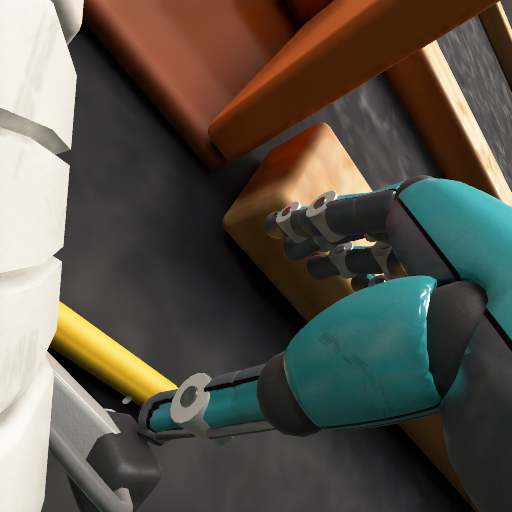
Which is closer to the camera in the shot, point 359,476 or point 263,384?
point 263,384

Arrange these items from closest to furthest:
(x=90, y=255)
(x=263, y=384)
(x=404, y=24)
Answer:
1. (x=263, y=384)
2. (x=404, y=24)
3. (x=90, y=255)

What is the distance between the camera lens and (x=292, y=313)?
1.037ft

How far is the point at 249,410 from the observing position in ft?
0.24

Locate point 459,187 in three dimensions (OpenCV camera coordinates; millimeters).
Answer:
(38, -13, 76)

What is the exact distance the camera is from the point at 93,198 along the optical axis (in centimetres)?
22.3

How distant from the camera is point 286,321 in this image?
30.9 cm

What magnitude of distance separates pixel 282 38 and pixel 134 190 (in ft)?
0.73

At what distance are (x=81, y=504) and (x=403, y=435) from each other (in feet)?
1.22

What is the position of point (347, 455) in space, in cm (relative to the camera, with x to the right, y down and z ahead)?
(7.2, 15.7, 32.0)

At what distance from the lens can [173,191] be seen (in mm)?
263

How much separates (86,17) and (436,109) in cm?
50.1

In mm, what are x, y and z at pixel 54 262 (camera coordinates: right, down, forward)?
(-16, 1, 32)

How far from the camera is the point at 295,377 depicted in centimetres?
6.5

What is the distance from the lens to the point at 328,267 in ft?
0.46

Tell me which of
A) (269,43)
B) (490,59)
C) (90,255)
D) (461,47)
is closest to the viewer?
(90,255)

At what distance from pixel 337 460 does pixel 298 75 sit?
0.893ft

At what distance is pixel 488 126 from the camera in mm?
1012

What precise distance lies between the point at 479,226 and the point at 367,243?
0.23m

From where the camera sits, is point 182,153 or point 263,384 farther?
point 182,153

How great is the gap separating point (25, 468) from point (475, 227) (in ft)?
0.21

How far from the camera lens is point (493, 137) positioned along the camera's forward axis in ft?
3.35

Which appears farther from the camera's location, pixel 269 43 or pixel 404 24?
pixel 269 43
